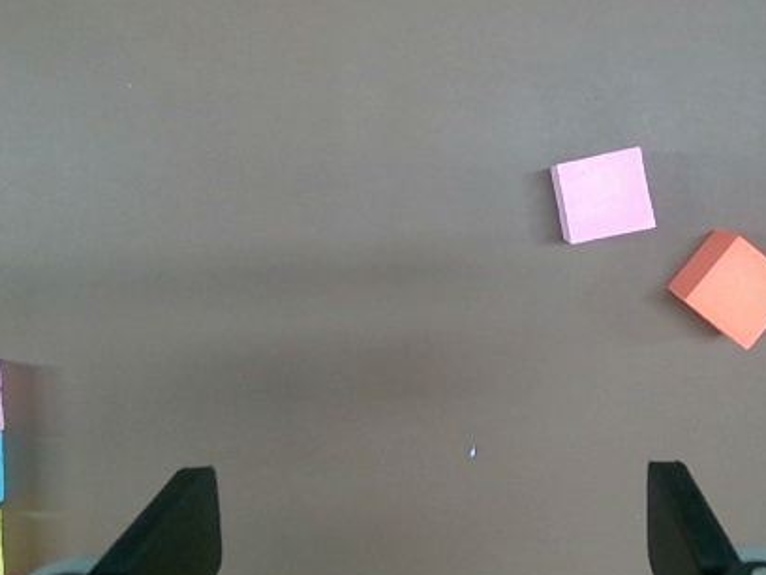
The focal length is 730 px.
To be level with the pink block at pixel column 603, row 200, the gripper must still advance 37.1 cm.
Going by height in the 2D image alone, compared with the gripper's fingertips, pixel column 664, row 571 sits lower.
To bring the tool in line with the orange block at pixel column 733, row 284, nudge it right.
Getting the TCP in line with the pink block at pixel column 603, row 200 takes 10.3 cm to the right and 2.5 cm up.
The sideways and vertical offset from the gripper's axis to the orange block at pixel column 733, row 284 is 19.8 cm to the right and 3.6 cm down.
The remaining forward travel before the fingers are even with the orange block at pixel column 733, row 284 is 36.1 cm.
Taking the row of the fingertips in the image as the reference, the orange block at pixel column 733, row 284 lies above it.
